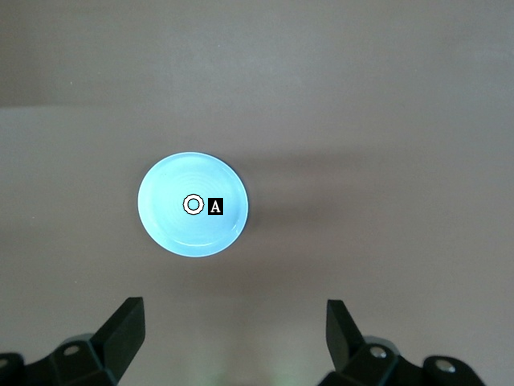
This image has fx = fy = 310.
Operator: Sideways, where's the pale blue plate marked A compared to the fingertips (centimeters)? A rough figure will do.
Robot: left by 10cm
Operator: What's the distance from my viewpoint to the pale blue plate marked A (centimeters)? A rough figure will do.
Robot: about 54cm
